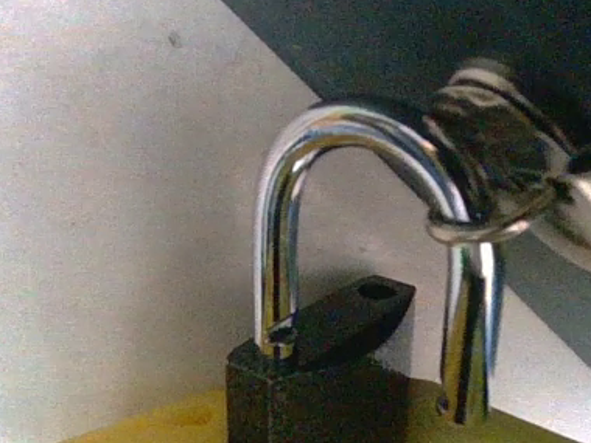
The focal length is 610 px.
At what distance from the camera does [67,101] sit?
0.270ft

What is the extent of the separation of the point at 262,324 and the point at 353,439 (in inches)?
0.77

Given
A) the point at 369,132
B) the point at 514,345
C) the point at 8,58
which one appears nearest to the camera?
the point at 369,132

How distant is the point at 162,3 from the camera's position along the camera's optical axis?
0.272 ft

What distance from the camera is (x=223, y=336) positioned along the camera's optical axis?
0.094 metres

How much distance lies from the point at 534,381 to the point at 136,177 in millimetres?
78

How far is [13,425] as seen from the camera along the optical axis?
88mm

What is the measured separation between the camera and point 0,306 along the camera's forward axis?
8.5cm

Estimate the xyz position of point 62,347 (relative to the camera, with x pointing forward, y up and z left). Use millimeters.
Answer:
(88, -18, 33)

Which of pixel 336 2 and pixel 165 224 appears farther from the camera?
pixel 165 224

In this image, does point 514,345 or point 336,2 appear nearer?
point 336,2

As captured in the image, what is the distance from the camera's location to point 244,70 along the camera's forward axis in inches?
3.43

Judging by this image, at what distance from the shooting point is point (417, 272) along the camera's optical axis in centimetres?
10.0

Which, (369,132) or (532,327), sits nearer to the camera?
(369,132)

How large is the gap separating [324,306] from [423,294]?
2.3cm

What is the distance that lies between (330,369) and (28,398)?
0.046 meters

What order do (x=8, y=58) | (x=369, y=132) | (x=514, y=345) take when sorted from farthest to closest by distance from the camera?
(x=514, y=345)
(x=8, y=58)
(x=369, y=132)

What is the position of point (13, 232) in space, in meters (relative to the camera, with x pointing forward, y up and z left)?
(0.084, -0.001, 0.038)

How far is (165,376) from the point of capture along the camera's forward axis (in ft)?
0.304

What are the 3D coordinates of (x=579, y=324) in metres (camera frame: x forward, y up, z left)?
(0.096, -0.016, -0.045)

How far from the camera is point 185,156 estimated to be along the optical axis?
8.7 cm

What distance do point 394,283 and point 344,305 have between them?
0.010 meters
